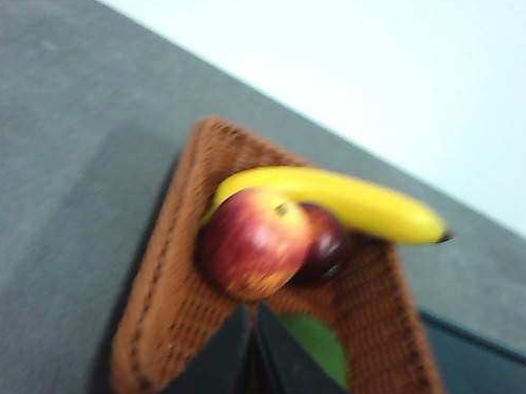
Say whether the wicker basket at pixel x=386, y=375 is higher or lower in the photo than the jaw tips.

lower

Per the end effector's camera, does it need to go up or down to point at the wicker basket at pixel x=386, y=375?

down

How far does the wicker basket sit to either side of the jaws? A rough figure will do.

3 inches to the right

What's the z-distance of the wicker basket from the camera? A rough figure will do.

approx. 12 inches

